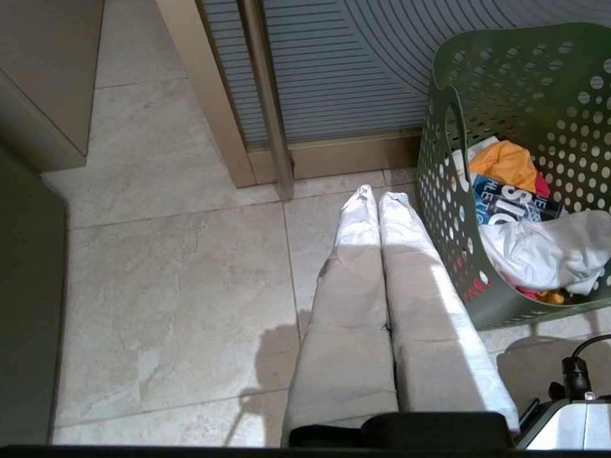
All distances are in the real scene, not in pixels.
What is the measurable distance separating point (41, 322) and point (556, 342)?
0.85 metres

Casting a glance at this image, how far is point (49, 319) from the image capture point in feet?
2.29

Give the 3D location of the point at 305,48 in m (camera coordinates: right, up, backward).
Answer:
(0.000, 0.227, -0.521)

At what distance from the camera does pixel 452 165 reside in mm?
474

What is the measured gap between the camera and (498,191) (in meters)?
0.64

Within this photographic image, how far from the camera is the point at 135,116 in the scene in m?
0.91

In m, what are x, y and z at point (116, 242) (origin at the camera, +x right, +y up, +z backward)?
(-0.353, -0.025, -0.805)

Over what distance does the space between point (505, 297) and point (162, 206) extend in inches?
25.18

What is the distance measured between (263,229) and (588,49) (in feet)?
1.95

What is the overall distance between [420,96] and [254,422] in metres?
0.58

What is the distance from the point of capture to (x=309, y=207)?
808mm

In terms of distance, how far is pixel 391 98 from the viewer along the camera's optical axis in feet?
2.02

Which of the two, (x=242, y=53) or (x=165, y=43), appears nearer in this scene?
(x=242, y=53)

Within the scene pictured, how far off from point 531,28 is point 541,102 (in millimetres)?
151

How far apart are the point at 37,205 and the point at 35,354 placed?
236mm

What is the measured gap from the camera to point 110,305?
30.07 inches

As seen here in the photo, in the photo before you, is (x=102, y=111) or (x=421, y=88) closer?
(x=421, y=88)

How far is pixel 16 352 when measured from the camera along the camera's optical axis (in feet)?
2.05

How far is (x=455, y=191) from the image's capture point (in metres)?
0.48

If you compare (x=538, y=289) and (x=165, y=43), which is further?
(x=165, y=43)

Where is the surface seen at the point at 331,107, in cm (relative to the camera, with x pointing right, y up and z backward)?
(4.0, 18.6, -63.0)
